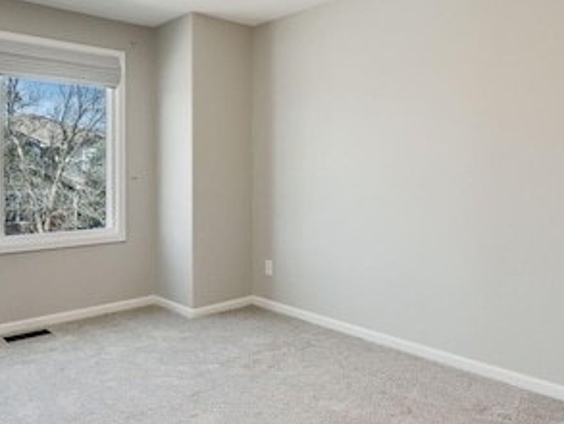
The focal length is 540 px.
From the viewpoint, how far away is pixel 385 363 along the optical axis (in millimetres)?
3382

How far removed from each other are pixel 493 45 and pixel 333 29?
4.12 ft

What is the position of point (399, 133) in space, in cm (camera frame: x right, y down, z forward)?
(77, -52, 356)

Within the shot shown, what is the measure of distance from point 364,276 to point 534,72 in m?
1.71

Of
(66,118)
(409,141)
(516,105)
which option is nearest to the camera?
(516,105)

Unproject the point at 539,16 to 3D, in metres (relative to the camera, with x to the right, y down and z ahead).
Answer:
(1.36, -1.03, 2.85)

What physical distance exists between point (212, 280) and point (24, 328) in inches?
56.3

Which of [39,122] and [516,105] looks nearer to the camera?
[516,105]

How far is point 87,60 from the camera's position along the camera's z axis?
4203mm

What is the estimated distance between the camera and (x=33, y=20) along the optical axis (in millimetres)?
3926

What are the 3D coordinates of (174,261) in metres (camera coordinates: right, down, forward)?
(-0.90, 0.40, 4.50)

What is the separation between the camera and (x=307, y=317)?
13.9 feet

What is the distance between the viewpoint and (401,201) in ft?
11.7

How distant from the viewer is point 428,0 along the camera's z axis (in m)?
3.33

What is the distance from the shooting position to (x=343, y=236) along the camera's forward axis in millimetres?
3964

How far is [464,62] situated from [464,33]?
0.17 metres

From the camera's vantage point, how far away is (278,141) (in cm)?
442

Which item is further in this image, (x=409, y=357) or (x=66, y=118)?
(x=66, y=118)

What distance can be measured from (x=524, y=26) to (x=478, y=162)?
78 cm

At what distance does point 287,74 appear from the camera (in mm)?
4292

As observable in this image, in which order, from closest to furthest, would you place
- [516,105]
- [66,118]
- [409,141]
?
[516,105] < [409,141] < [66,118]

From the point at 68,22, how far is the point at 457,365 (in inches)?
145

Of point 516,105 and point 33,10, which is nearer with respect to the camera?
point 516,105
